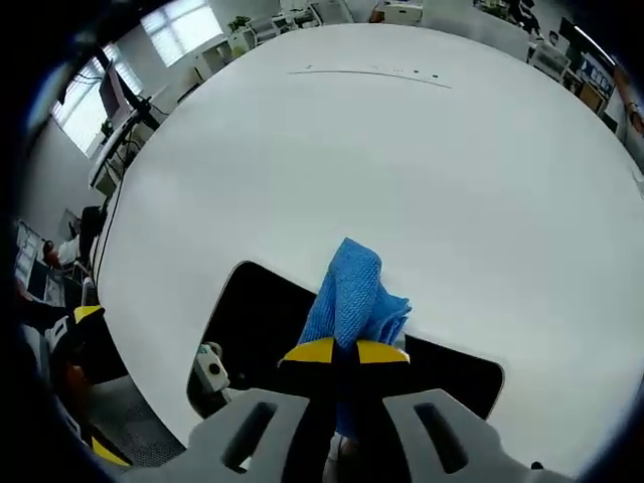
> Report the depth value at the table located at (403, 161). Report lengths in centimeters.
17.3 centimeters.
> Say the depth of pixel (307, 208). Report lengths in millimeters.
170 millimeters.
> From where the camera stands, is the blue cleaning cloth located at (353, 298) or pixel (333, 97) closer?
The blue cleaning cloth located at (353, 298).
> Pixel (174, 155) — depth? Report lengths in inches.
10.6 inches.
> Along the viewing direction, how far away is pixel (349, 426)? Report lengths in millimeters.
81 millimeters.
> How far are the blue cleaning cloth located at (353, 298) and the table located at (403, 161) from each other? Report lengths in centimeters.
13.4 centimeters.
